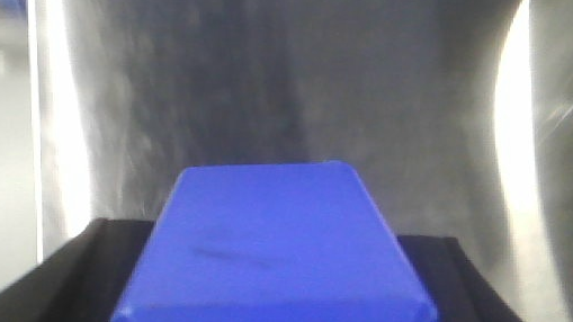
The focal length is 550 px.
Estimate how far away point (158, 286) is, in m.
0.08
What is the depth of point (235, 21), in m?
0.32
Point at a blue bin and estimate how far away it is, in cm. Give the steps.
Location: (274, 307)
Endpoints: (119, 302), (431, 302)
Apparent size = 431 - 119 = 312 px
Physical size ≈ 4.1 cm
Depth = focal length × physical size / apparent size = 550 × 4.1 / 312 = 7.2 cm
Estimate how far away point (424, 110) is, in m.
0.31
